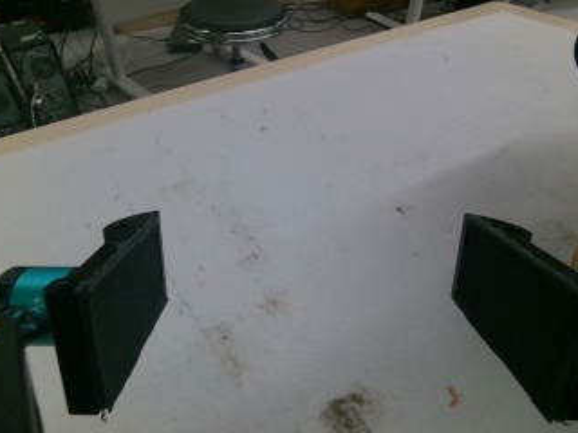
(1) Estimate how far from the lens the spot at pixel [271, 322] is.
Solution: It's 22.9 cm away.
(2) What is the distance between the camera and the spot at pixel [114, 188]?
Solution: It's roughly 31.1 cm from the lens.
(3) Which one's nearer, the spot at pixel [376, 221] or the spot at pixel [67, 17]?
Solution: The nearer one is the spot at pixel [376, 221].
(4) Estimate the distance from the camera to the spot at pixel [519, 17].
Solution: Close to 62.1 cm.
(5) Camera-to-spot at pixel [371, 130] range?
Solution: That's 37.9 cm.
